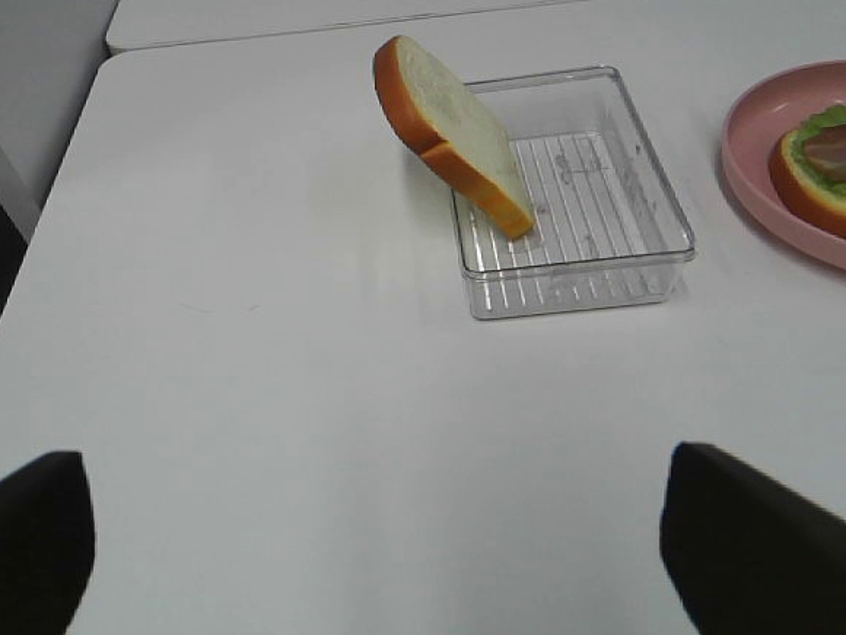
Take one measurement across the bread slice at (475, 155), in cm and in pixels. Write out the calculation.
Physical size ≈ 14.5 cm
Edge pixels: (375, 55), (533, 213)
Size in pixels = sqrt((533 - 375)^2 + (213 - 55)^2) = 223 px
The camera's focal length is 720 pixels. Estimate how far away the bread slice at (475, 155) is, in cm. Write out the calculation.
Distance from the camera = focal length * physical size / size in pixels = 720 * 14.5 / 223 = 46.8 cm
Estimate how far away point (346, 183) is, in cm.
54.4
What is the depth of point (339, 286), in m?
0.477
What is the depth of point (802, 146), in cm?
47.7
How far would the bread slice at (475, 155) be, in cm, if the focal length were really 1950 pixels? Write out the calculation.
Distance from the camera = focal length * physical size / size in pixels = 1950 * 14.5 / 223 = 126.8 cm
